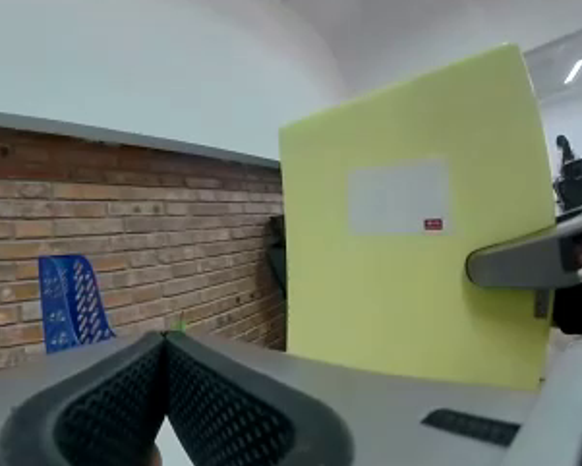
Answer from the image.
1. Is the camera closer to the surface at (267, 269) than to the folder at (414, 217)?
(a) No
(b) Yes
a
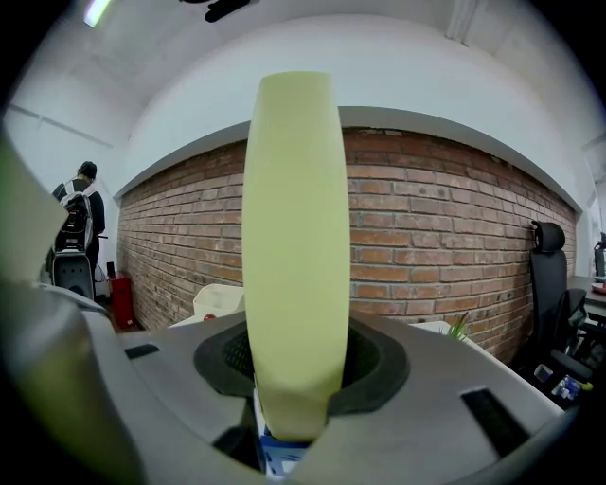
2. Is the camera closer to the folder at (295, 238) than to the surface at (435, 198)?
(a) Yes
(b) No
a
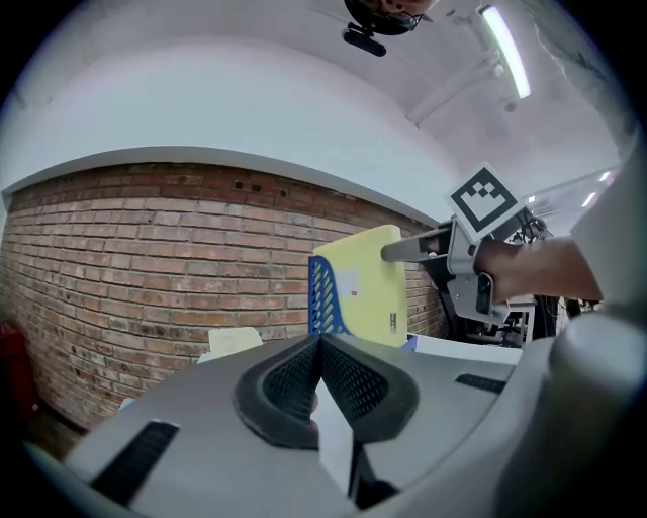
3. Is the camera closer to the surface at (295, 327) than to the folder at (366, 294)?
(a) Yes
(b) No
b
